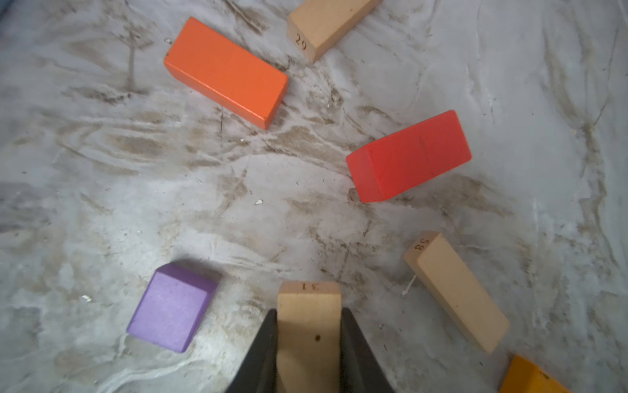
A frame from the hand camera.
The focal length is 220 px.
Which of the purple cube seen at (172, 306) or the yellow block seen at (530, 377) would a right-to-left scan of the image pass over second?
The purple cube

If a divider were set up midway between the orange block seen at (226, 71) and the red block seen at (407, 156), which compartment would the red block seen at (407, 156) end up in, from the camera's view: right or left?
Right

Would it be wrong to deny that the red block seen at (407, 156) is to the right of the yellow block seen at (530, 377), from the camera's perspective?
No

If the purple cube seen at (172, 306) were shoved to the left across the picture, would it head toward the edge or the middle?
The edge

